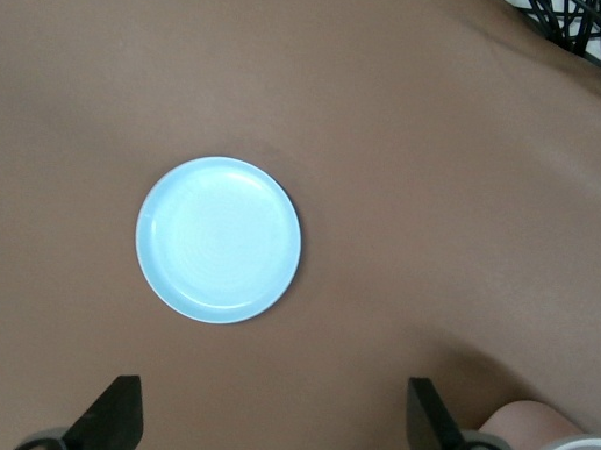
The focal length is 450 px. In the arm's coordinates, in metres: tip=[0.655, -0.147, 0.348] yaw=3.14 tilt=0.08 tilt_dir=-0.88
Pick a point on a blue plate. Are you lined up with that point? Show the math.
Blue plate: at (217, 227)
Where the gripper would land: (309, 277)
Error right in the image: about -0.103 m
Error up in the image: about 0.060 m
Image right, in the arm's axes = (cos(yaw), sin(yaw)) = (cos(3.14), sin(3.14)) = (-1.000, 0.002)
Image up, in the arm's axes = (-sin(yaw), cos(yaw)) = (-0.002, -1.000)
Move = error right * image right + error up * image up = -0.103 * (-1.000, 0.002) + 0.060 * (-0.002, -1.000) = (0.103, -0.060) m
New position = tip + move = (0.655, -0.147) + (0.103, -0.060) = (0.758, -0.207) m
Length of the move = sqrt(0.103^2 + (-0.060)^2) = 0.119 m
Lined up (within 0.02 m)? 0.119 >= 0.02, so no
